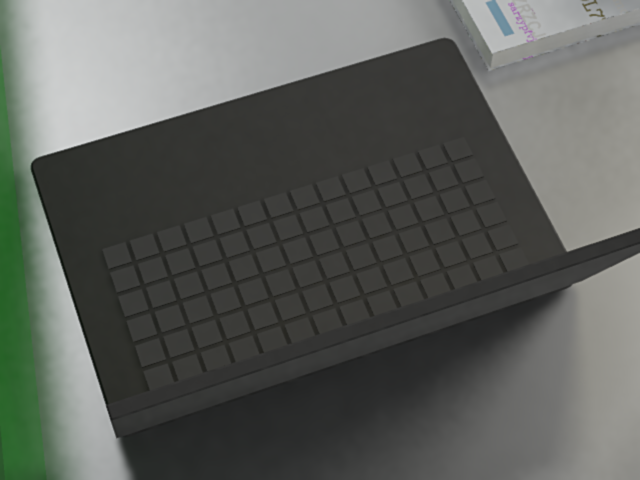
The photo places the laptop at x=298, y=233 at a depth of 36.0 inches.
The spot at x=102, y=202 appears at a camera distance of 36.5 inches.
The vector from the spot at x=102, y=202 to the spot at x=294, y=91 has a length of 6.3 inches.
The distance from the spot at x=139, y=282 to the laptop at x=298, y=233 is 4.4 inches.
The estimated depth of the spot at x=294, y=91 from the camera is 38.4 inches.
